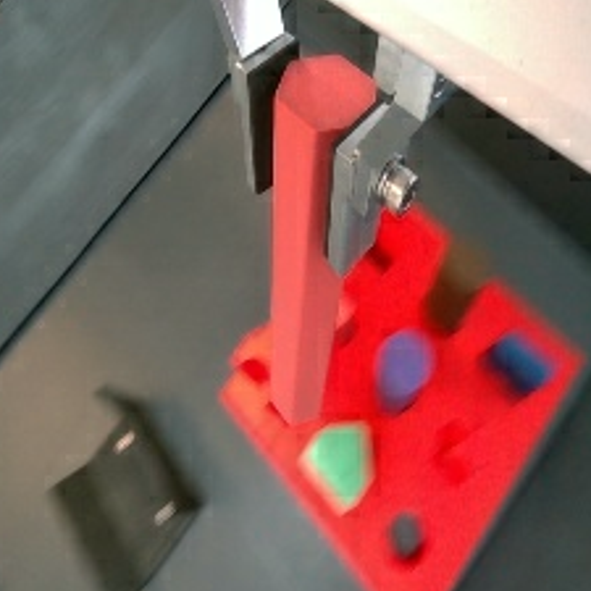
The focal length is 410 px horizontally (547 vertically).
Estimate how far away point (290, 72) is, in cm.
12.8
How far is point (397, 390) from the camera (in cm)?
27.7
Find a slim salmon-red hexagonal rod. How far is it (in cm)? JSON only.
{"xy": [319, 101], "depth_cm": 12.1}
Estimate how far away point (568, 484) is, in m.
0.349
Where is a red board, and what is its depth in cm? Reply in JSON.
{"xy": [455, 458], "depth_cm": 30.3}
